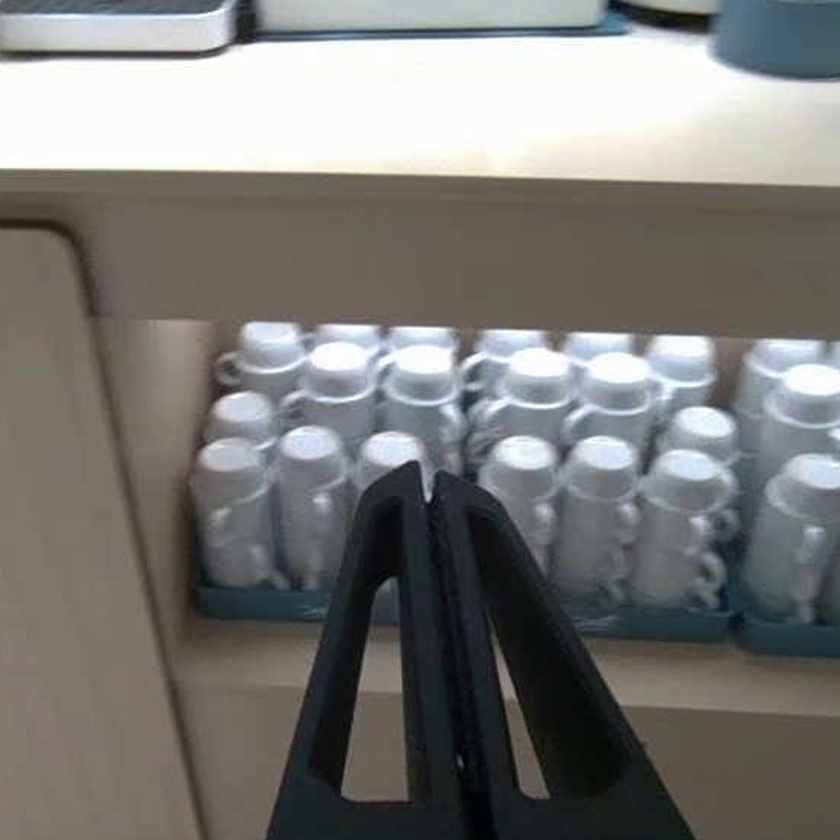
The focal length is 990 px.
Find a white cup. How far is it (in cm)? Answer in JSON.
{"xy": [311, 458], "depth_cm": 90.6}
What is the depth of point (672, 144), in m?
0.61
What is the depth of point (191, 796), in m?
1.04
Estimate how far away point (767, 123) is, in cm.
63.5
